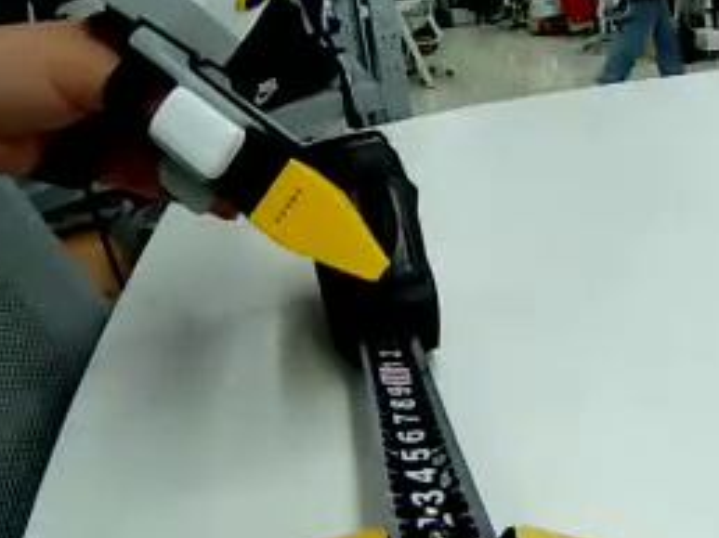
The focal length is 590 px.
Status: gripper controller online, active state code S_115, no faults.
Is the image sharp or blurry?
Somewhat blurry and grainy
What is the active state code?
The active state code is S_115.
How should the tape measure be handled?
Hold the case firmly and let the tape retract slowly so it doesn't snap back.
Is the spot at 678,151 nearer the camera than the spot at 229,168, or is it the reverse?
the spot at 229,168
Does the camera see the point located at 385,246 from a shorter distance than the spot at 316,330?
yes
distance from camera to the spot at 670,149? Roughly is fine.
around 407 mm
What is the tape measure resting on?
A white tabletop
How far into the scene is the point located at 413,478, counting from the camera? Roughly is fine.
around 141 mm
